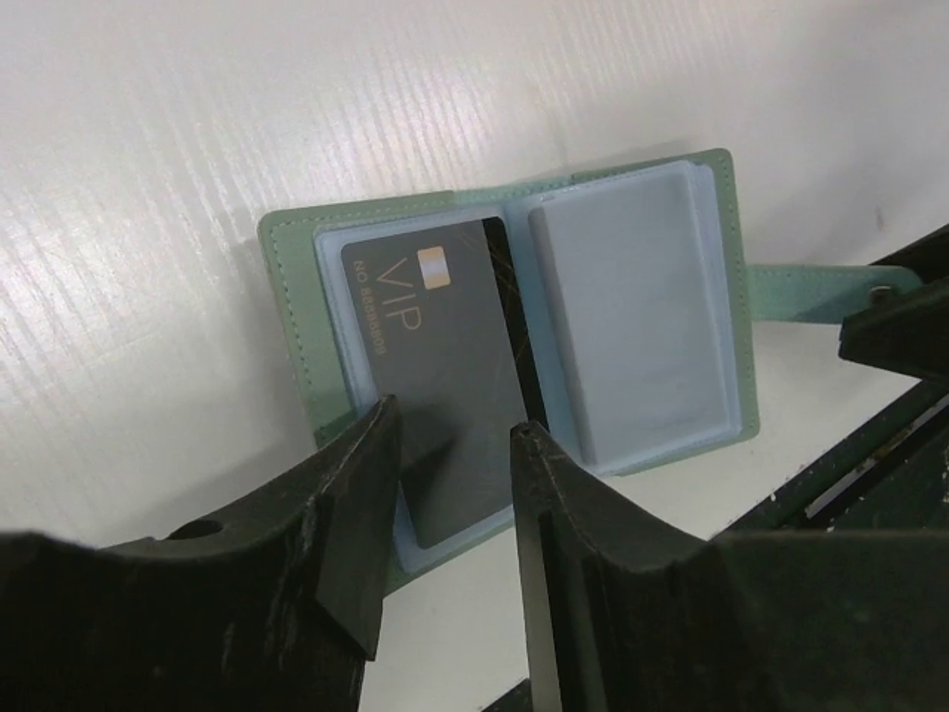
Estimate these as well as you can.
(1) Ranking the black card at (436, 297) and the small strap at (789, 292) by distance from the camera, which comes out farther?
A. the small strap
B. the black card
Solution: A
